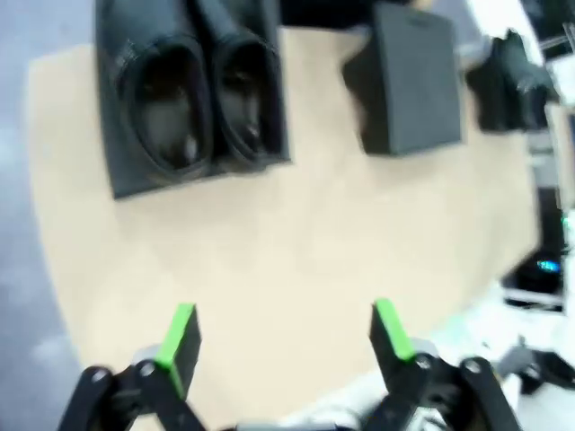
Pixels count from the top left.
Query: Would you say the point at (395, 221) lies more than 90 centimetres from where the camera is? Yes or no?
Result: No.
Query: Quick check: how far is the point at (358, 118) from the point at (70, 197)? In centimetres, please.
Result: 44
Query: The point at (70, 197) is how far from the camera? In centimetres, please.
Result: 33
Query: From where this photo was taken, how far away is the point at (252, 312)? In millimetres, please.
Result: 426
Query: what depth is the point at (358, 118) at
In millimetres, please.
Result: 515
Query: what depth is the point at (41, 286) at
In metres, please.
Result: 0.97
